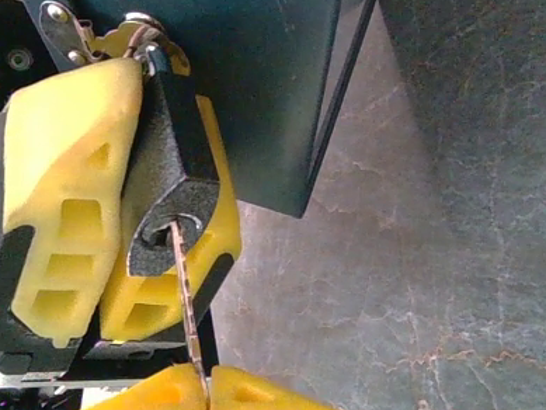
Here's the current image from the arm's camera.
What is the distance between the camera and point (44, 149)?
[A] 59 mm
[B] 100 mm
[B] 100 mm
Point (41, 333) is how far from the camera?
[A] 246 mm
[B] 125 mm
[B] 125 mm
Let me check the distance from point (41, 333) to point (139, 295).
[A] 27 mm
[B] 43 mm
[A] 27 mm
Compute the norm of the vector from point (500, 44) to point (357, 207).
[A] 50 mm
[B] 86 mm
[B] 86 mm
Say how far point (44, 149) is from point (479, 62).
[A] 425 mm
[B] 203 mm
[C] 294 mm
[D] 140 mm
[D] 140 mm
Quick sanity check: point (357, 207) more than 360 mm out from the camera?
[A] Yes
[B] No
[B] No
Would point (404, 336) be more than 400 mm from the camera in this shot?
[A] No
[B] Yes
[A] No
